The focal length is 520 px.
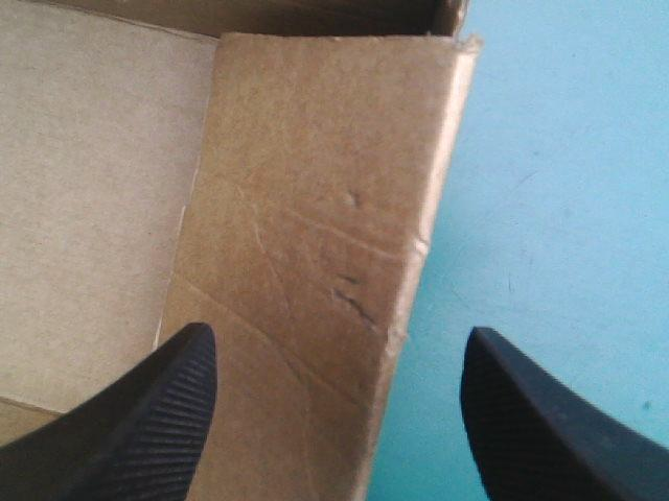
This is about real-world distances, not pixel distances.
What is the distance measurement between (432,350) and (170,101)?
0.151m

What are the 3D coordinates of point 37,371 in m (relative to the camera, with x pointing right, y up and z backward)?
(-0.131, -0.064, -0.230)

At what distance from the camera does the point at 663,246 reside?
0.206m

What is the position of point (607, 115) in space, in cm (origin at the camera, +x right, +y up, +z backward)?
(10.6, 4.3, -20.1)

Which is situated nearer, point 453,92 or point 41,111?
point 453,92

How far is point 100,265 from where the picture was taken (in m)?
0.223

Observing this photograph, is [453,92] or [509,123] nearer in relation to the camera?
[453,92]

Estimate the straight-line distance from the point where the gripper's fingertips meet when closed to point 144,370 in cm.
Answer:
4.6

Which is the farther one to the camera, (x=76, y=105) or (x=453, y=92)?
(x=76, y=105)

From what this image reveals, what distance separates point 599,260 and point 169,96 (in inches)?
7.35

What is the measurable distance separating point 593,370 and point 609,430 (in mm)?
156

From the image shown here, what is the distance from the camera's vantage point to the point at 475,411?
0.112 metres

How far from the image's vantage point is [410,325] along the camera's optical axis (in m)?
0.220

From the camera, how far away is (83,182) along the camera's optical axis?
0.721 ft

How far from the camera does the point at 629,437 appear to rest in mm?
76

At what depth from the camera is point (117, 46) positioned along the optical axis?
212 mm

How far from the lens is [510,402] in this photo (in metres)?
0.093

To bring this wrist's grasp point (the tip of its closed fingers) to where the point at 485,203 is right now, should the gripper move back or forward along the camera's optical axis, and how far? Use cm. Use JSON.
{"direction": "forward", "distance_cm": 8.8}

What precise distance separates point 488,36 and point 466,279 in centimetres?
9.7

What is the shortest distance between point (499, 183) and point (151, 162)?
0.143 metres

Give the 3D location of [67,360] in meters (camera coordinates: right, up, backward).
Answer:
(-0.117, -0.059, -0.229)

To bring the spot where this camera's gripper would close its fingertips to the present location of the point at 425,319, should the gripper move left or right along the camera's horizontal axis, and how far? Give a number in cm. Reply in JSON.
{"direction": "right", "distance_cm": 3.8}

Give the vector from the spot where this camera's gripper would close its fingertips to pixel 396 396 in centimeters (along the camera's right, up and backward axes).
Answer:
(2.6, -4.2, -10.3)

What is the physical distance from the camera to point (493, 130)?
0.676 feet

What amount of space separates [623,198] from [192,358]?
17.9 cm
